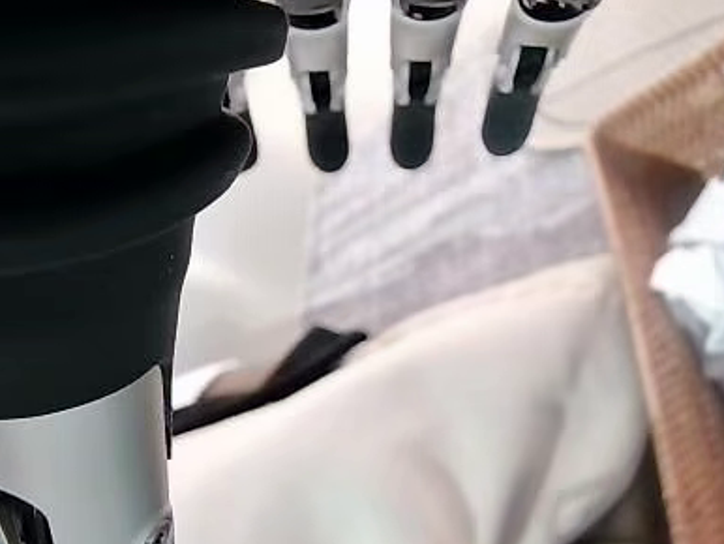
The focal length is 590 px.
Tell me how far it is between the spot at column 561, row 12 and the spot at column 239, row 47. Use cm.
9.3 cm
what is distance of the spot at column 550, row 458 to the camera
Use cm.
37.1 cm
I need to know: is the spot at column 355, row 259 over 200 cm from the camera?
no
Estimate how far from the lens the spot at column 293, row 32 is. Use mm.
123 mm
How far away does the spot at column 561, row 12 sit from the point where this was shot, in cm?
13.2 cm
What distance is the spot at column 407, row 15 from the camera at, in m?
0.133 m
